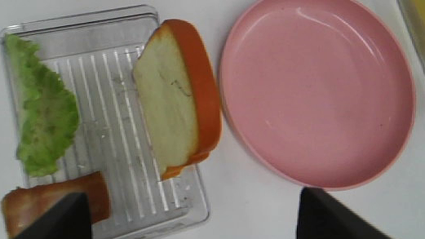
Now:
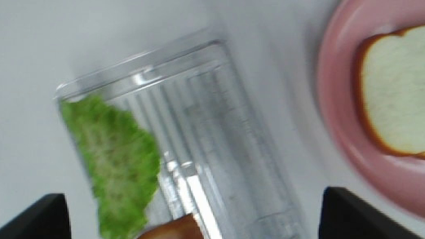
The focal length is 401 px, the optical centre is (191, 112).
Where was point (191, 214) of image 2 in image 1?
[99, 173]
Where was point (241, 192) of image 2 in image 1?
[148, 157]
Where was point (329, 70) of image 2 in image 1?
[230, 66]
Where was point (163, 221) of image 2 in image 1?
[71, 175]
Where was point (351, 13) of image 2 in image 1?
[249, 27]
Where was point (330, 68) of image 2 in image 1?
[231, 64]
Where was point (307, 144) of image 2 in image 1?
hidden
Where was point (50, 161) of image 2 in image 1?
out of view
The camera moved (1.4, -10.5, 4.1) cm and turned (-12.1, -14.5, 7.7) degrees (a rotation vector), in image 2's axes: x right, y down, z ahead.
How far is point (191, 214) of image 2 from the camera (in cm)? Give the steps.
Same point in image 1: (99, 173)
Lens distortion: small
Corrected for the turn = (99, 173) rotated by (12.1, 14.5, -7.7) degrees = (206, 92)
Parallax in y = 92 - 214 = -122 px
Pixels from centre = 92 - 112 = -20 px
Depth = (focal length * move down - pixels from centre * move ahead) / parallax = (401 * (-10.5) - (-20) * 4.1) / (-122) = (-4210.5 - (-82)) / (-122) = -4128.5 / (-122) = 33.8 cm
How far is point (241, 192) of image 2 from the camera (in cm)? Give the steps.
Same point in image 1: (148, 157)
Lens distortion: small
Corrected for the turn = (148, 157) rotated by (12.1, 14.5, -7.7) degrees = (251, 70)
Parallax in y = 70 - 192 = -122 px
Pixels from centre = 70 - 112 = -42 px
Depth = (focal length * move down - pixels from centre * move ahead) / parallax = (401 * (-10.5) - (-42) * 4.1) / (-122) = (-4210.5 - (-172.2)) / (-122) = -4038.3 / (-122) = 33.1 cm
